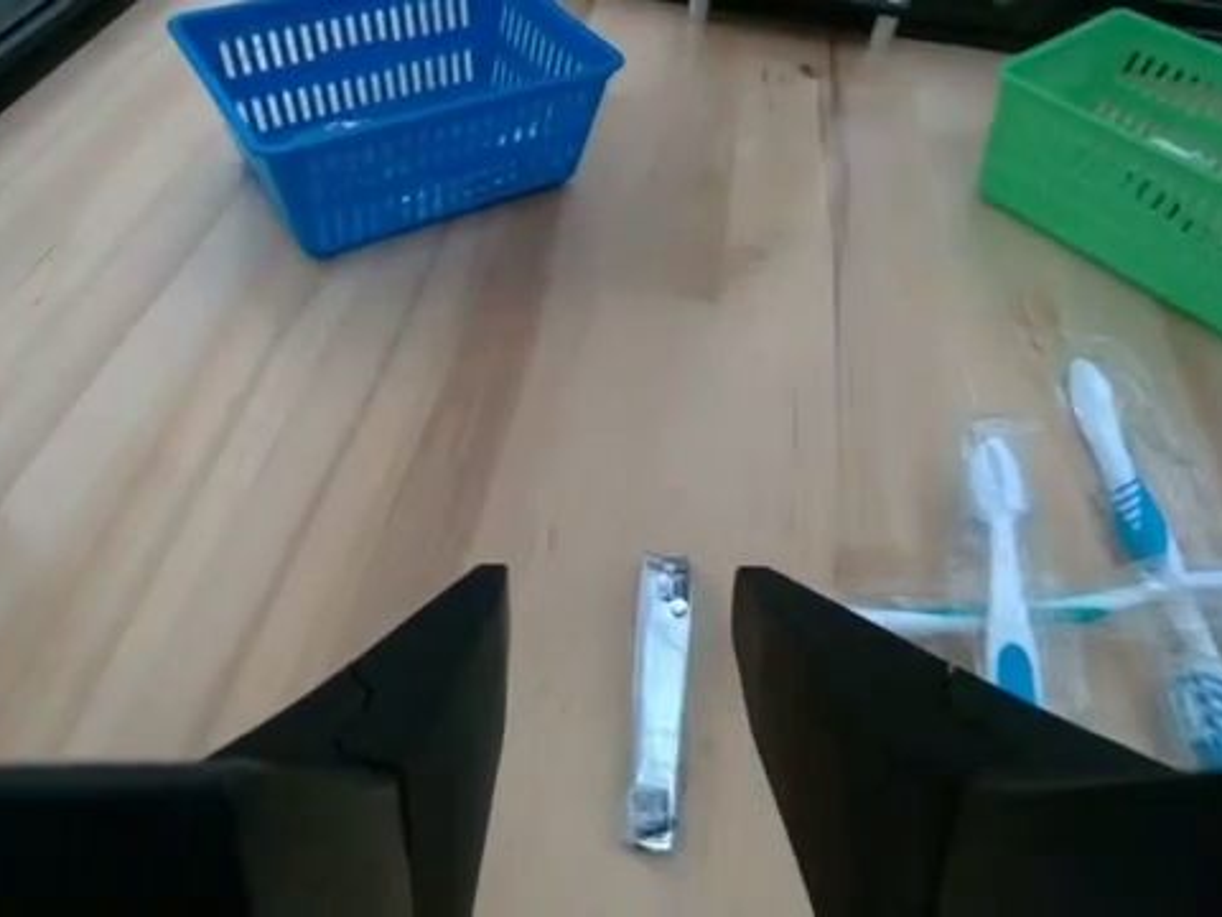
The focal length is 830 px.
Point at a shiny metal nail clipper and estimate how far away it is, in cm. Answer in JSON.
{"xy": [665, 571], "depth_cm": 23.7}
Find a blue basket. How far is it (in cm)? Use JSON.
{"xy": [395, 67], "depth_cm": 38.5}
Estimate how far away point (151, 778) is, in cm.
3.6
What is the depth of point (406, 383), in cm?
29.0
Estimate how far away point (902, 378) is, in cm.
30.6
